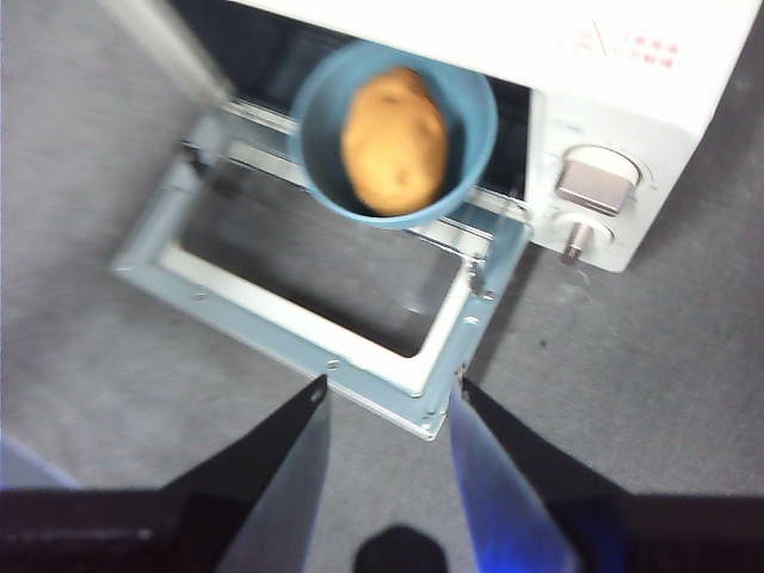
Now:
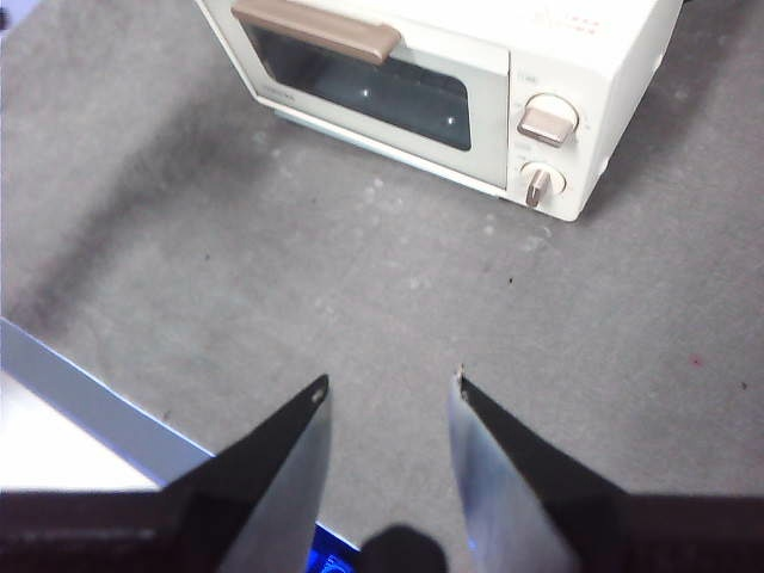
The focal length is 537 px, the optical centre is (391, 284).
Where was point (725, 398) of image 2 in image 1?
out of view
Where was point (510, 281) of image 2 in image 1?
[542, 344]
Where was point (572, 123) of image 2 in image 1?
[631, 182]
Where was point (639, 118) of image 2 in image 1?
hidden
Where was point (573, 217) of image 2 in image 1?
[621, 269]
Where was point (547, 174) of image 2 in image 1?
[589, 229]
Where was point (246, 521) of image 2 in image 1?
on the gripper
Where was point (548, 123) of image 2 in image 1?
[598, 185]
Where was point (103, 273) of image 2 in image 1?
[57, 346]
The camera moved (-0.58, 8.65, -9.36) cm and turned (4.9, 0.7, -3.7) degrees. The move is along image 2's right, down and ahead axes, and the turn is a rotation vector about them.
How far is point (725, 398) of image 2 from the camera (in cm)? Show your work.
In image 1: out of view, so can't triangulate
Estimated depth: about 41.5 cm
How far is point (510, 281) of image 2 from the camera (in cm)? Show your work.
In image 1: (542, 344)
Lens distortion: small
Corrected for the turn = (542, 344) rotated by (-4.9, -0.7, 3.7) degrees = (531, 400)
Parallax in y = 400 - 281 = 119 px
Pixels from centre = 400 - 284 = 116 px
Depth = (focal length * move down - pixels from centre * move ahead) / parallax = (537 * 8.65 - 116 * (-9.36)) / 119 = (4645.05 - (-1085.76)) / 119 = 5730.81 / 119 = 48.2 cm
